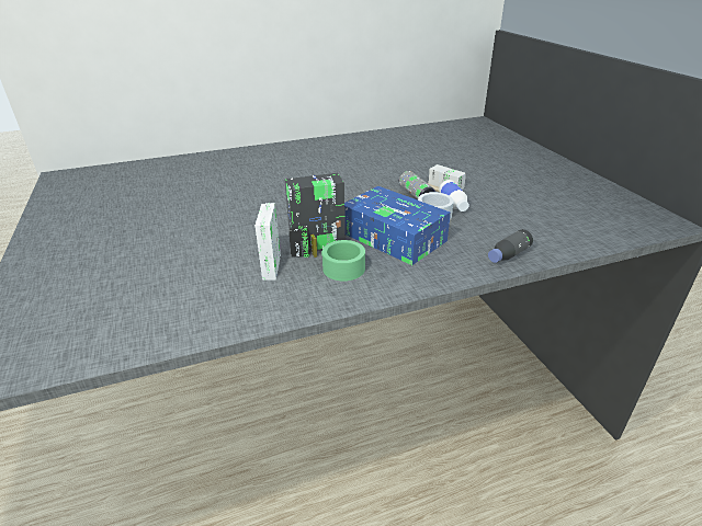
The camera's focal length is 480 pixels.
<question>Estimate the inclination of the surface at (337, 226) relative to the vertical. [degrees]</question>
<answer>0°</answer>
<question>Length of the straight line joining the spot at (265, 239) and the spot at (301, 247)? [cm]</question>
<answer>13.6 cm</answer>
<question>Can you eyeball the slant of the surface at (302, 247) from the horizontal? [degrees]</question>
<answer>90°</answer>
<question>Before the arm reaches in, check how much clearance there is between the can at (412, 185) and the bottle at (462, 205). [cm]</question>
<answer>2.1 cm</answer>
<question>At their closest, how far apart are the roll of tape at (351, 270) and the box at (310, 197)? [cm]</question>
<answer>4.5 cm</answer>
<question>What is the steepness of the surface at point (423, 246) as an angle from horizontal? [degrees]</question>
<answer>90°</answer>
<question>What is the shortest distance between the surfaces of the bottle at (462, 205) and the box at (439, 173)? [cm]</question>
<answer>1.9 cm</answer>
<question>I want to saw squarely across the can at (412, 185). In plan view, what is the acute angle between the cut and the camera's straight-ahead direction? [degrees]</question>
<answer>68°</answer>
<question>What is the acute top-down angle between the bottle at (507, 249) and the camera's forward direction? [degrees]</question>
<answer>50°</answer>
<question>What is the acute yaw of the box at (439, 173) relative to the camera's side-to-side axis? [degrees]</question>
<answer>42°</answer>
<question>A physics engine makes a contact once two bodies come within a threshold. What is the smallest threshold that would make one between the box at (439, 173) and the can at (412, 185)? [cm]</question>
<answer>4.7 cm</answer>
